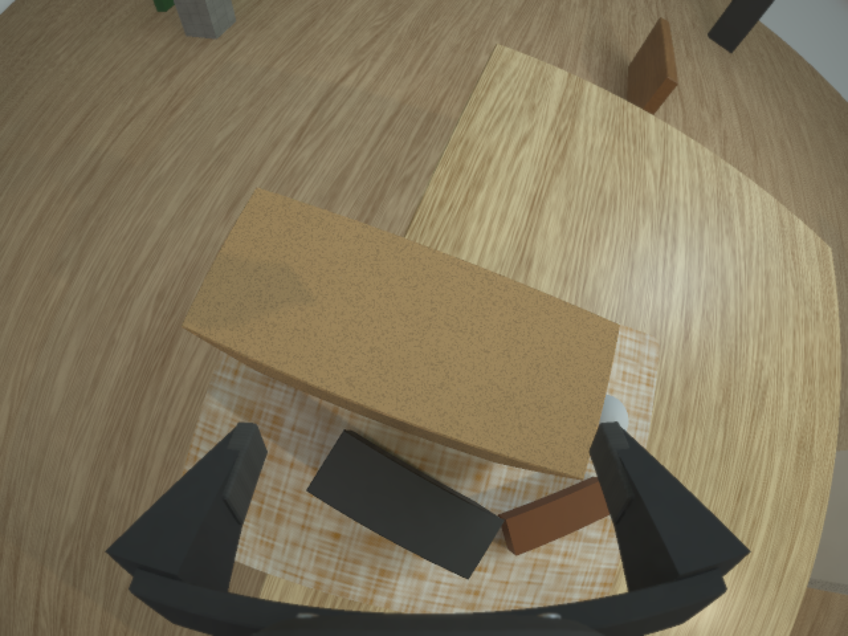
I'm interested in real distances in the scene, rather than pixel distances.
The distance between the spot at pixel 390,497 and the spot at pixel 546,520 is 5.1 in.
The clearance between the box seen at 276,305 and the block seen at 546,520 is 1.5 in.
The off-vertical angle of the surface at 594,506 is 90°.
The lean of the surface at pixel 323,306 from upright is 90°.
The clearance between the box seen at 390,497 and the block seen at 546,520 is 0.9 in.
